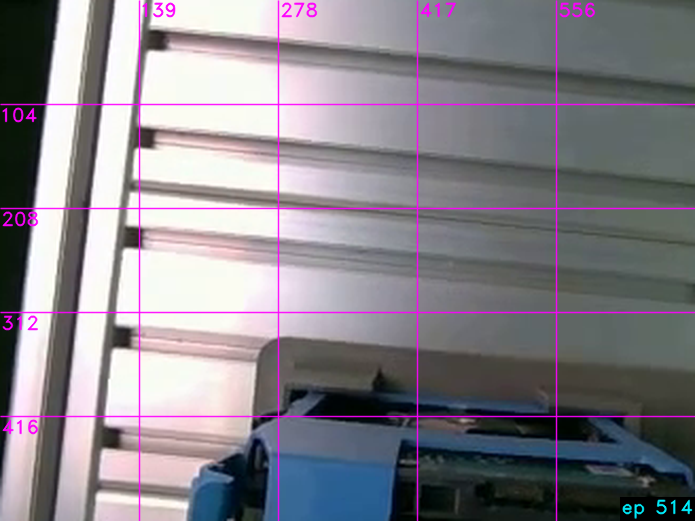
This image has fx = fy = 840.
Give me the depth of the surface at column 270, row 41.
About 13.5 inches
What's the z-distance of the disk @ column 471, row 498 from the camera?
About 7.0 inches
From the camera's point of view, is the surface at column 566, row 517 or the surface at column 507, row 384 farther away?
The surface at column 507, row 384
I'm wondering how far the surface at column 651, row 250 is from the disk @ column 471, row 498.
About 7.2 inches
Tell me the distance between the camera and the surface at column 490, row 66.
About 13.1 inches
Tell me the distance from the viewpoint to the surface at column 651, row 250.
About 12.7 inches
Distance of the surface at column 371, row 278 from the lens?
About 13.1 inches
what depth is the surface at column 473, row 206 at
About 13.0 inches
